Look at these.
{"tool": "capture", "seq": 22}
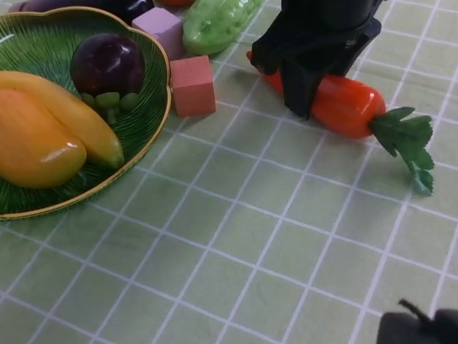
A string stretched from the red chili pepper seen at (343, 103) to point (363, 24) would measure 0.060 m.
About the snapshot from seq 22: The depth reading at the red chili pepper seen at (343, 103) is 0.488 m.
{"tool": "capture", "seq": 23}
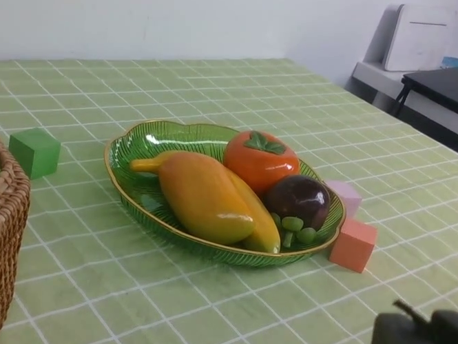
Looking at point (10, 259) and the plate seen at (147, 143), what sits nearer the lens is point (10, 259).
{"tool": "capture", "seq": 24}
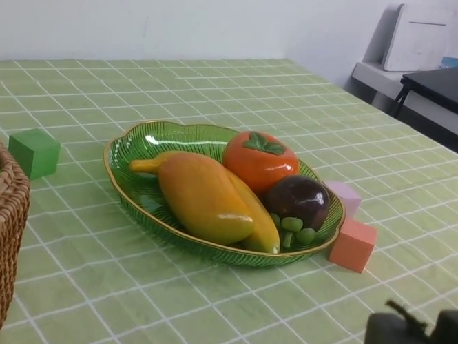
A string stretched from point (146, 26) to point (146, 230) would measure 0.439 m.
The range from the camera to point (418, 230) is 0.723 m.
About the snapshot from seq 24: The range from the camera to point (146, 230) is 0.559 m.
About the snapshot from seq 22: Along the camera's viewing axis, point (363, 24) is 0.462 m out.
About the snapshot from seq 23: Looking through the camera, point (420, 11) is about 1.299 m away.
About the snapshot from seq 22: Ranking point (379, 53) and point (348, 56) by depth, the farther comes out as point (379, 53).
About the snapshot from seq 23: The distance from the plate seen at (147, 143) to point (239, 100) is 0.294 m.
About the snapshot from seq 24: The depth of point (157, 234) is 0.534 m.
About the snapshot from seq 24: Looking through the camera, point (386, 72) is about 1.308 m away.
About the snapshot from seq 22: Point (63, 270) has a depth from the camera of 0.447 m.
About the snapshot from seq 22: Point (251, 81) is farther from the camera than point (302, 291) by 0.129 m.
